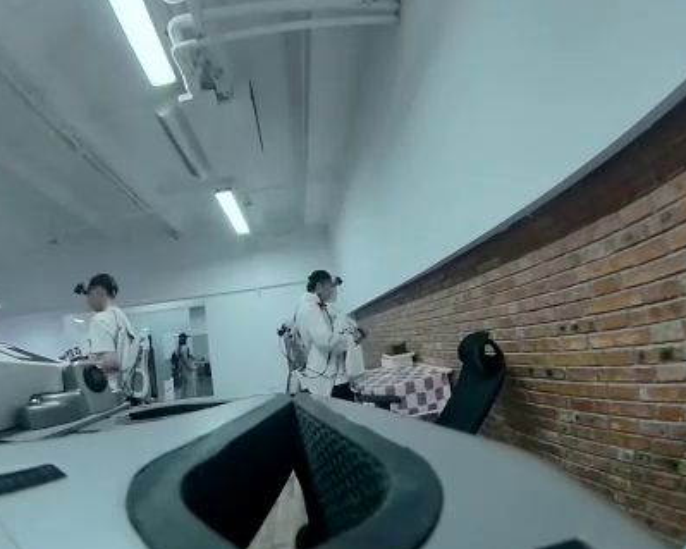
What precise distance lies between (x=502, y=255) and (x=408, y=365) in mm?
1317

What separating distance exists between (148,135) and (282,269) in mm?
2982

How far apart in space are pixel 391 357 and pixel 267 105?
2.611 meters

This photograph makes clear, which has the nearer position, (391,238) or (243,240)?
(391,238)

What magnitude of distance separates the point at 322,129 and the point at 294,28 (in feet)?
4.604

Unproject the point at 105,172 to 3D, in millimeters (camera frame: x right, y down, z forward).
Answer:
(-2742, -1206, 2144)

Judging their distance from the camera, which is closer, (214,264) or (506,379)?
(506,379)

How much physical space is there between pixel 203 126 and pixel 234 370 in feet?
12.100

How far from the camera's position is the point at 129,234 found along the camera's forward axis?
12.087ft

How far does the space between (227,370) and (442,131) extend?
4333 millimetres

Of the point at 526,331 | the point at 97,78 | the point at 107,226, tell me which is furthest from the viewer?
the point at 107,226

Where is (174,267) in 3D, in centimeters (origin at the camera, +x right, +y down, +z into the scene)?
(-303.3, -11.0, 407.0)

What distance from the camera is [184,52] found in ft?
3.412

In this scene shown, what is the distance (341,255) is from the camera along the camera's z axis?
158.64 inches

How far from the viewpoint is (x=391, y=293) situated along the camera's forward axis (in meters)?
2.678

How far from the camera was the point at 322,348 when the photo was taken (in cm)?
171.3

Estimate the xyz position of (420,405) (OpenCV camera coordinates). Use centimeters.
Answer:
(52.4, 85.1, 161.6)

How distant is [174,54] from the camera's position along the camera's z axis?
0.998m

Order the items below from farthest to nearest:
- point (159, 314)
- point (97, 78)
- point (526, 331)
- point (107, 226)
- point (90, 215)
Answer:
1. point (159, 314)
2. point (107, 226)
3. point (90, 215)
4. point (97, 78)
5. point (526, 331)

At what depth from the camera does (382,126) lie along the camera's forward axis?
1.831 m

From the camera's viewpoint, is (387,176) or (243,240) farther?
(243,240)

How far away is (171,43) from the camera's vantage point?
99.7cm

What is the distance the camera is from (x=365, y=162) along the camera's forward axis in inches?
92.53
